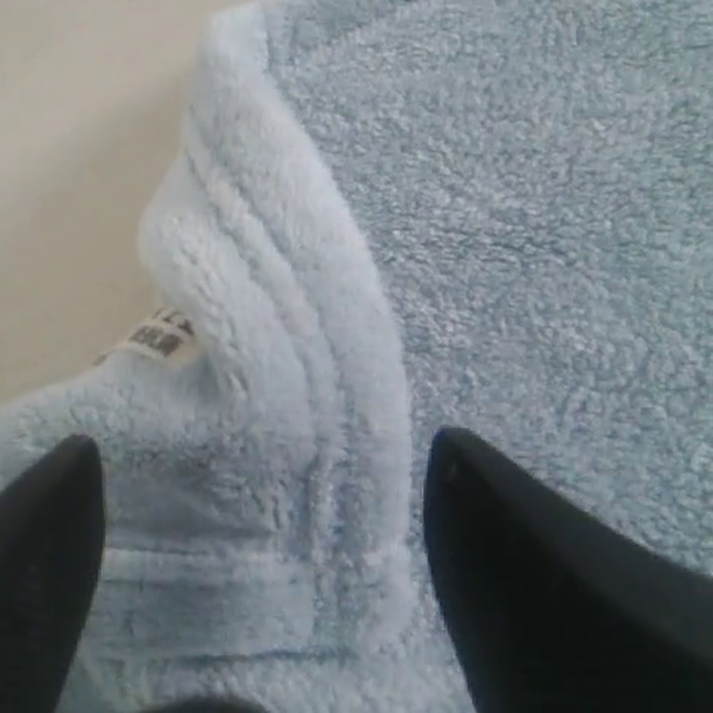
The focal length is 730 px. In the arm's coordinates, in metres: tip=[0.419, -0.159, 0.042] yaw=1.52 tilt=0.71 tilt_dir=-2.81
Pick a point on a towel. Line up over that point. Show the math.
Towel: pixel (431, 214)
Spot straight below the gripper: (334, 526)
Offset right in the picture ≈ 0.024 m
Offset up in the picture ≈ 0.080 m
Picture right, in the arm's axes = (cos(yaw), sin(yaw)) = (cos(1.52), sin(1.52)) = (0.051, 0.999)
Picture up, in the arm's axes = (-sin(yaw), cos(yaw)) = (-0.999, 0.051)
Move = offset right × picture right + offset up × picture up = 0.024 × (0.051, 0.999) + 0.080 × (-0.999, 0.051) = (-0.079, 0.028) m
Goal = tip + move = (0.419, -0.159) + (-0.079, 0.028) = (0.340, -0.131) m
Length of the move = √((-0.079)² + 0.028²) = 0.084 m
Lined up before moving (within 0.02 m)? 0.084 ≥ 0.02, so no
